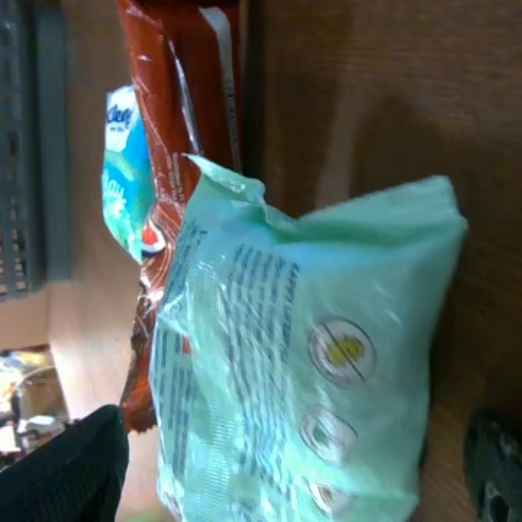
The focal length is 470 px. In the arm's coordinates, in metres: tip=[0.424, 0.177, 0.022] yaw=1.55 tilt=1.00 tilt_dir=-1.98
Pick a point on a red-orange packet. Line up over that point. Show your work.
Red-orange packet: pixel (181, 34)
Spot straight below the gripper: (298, 430)
Error right in the picture ≈ -0.077 m
Error up in the picture ≈ 0.101 m
Picture right, in the arm's axes = (cos(yaw), sin(yaw)) = (cos(1.55), sin(1.55)) = (0.021, 1.000)
Picture up, in the arm's axes = (-sin(yaw), cos(yaw)) = (-1.000, 0.021)
Move = error right × picture right + error up × picture up = -0.077 × (0.021, 1.000) + 0.101 × (-1.000, 0.021) = (-0.103, -0.075) m
Goal = tip + move = (0.424, 0.177) + (-0.103, -0.075) = (0.321, 0.102) m
Distance to move = √((-0.103)² + (-0.075)²) = 0.127 m
Lined up to begin with (within 0.02 m)? 0.127 ≥ 0.02, so no
